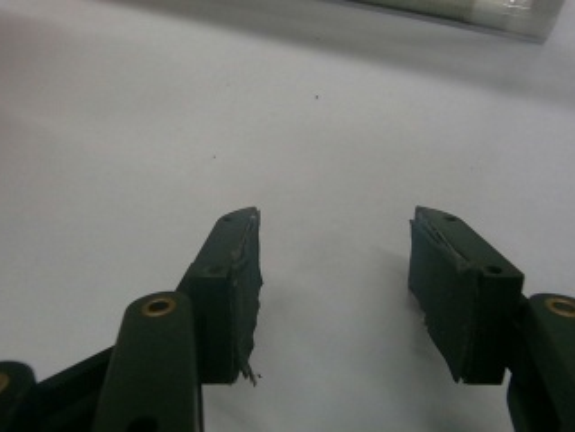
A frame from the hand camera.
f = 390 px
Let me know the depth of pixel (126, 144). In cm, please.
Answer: Approx. 16.1 centimeters.
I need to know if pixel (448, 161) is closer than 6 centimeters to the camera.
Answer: No.
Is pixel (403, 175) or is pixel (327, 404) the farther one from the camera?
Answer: Pixel (403, 175).
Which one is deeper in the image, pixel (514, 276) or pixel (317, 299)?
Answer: Pixel (317, 299).
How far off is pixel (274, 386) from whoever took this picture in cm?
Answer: Approx. 10.3 centimeters.
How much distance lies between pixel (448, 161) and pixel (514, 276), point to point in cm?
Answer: Approx. 7.8 centimeters.
